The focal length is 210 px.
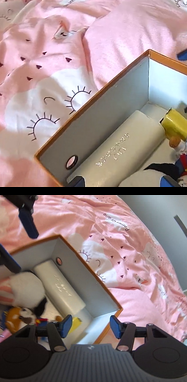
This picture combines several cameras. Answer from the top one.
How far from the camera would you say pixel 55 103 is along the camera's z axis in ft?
1.257

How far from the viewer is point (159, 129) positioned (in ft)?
0.989

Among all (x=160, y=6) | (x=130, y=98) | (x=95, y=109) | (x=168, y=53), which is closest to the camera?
(x=95, y=109)

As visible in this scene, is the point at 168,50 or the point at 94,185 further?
the point at 168,50

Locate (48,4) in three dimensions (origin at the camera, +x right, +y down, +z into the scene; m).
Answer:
(-0.171, -0.336, 0.721)

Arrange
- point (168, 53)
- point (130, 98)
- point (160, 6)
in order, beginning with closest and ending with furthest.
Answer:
point (130, 98), point (168, 53), point (160, 6)

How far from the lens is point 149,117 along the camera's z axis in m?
0.316

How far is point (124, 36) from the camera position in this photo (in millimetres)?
406

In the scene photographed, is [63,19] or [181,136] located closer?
[181,136]

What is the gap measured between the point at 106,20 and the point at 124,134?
280 mm

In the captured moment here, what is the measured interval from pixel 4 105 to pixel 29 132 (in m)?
0.074

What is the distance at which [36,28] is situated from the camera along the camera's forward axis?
0.565 meters

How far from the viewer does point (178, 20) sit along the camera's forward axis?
1.536ft

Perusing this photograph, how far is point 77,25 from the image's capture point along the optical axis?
570 mm

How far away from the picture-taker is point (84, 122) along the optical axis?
0.253 m

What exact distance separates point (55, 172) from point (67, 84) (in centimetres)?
19.9

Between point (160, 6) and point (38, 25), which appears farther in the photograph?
point (38, 25)

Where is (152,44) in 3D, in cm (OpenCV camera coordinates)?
(10.8, -9.6, 38.1)

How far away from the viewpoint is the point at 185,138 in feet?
0.869

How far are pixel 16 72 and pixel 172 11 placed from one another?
1.347 ft

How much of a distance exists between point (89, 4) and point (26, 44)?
0.899ft

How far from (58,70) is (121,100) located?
0.186 m

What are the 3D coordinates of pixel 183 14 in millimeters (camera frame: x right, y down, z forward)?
(236, -227, 511)
